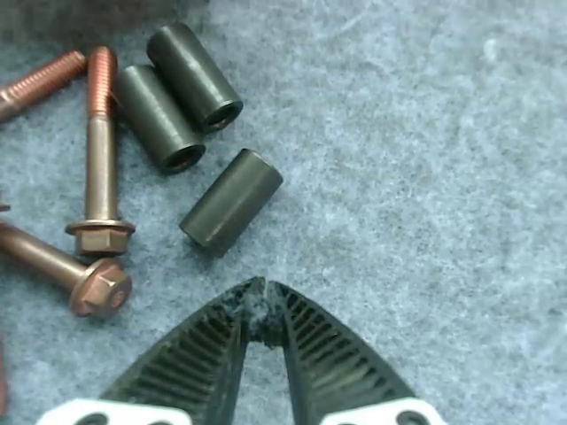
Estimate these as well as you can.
pixel 232,336 z distance from camera (cm):
10.1
pixel 154,389 z distance from camera (cm):
8.1
pixel 517,330 z distance from camera (cm):
13.7
pixel 465,146 z distance from camera (cm):
14.7
pixel 1,280 z distance from camera (cm):
13.5
pixel 402,44 z distance from camera (cm):
15.2
camera depth of pixel 514,73 (cm):
15.1
